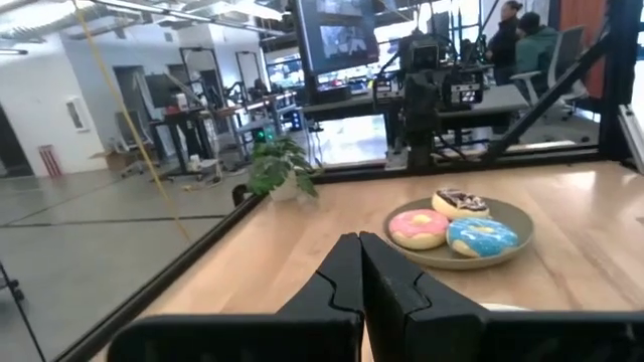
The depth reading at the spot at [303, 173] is 0.69 m.
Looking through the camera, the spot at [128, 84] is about 4.09 m away.
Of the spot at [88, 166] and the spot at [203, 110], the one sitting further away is the spot at [88, 166].
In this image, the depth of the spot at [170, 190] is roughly 3.54 m.
